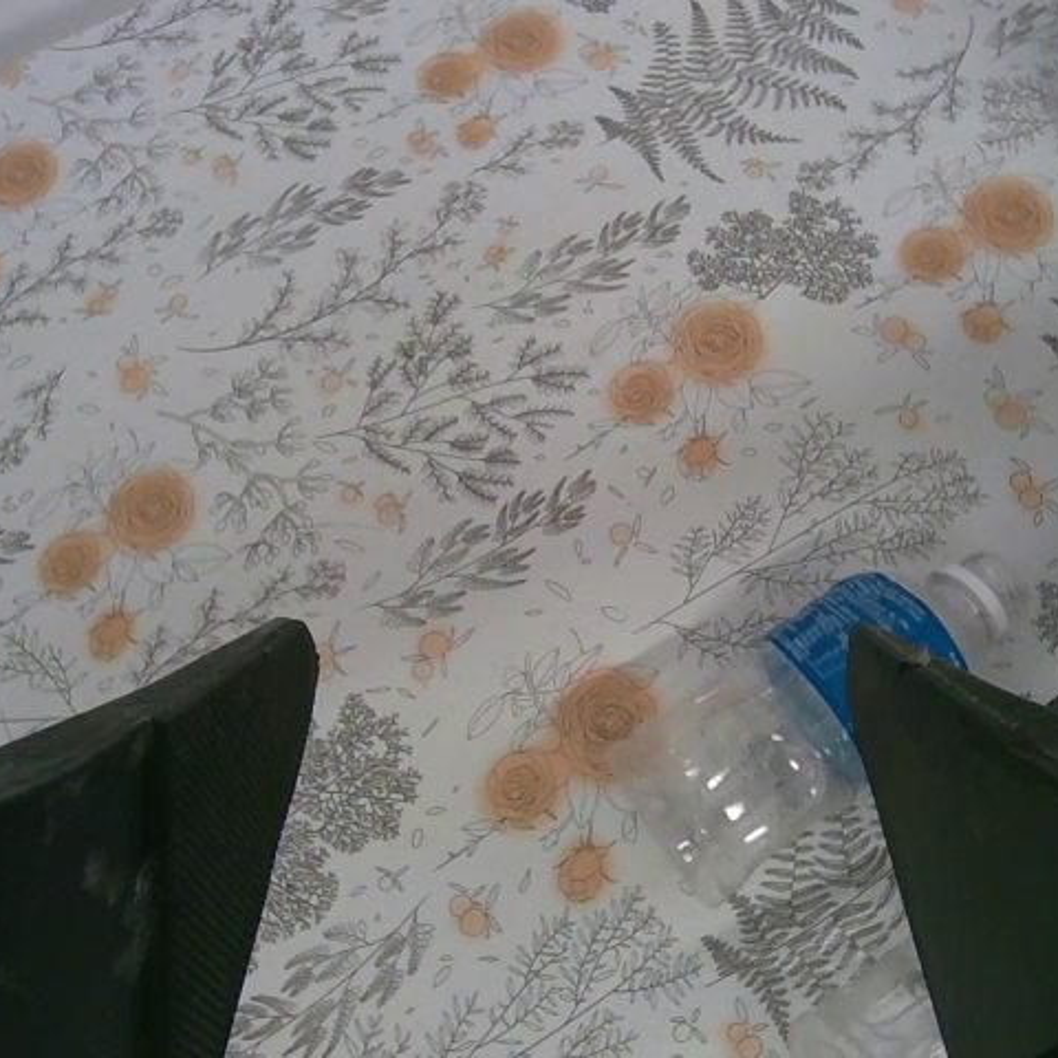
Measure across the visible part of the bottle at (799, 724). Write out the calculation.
Actual size ~ 17.8 cm
Opposite edges: (653, 836), (1007, 567)
Size in pixels = sqrt((1007 - 653)**2 + (836 - 567)**2) = 445 px
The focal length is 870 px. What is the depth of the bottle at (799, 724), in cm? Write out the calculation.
Depth = focal length * actual size / size in pixels = 870 * 17.8 / 445 = 34.8 cm
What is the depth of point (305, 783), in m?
0.34
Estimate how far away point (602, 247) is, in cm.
40.1
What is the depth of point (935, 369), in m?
0.37
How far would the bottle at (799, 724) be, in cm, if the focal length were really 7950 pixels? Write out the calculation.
Depth = focal length * actual size / size in pixels = 7950 * 17.8 / 445 = 318.0 cm
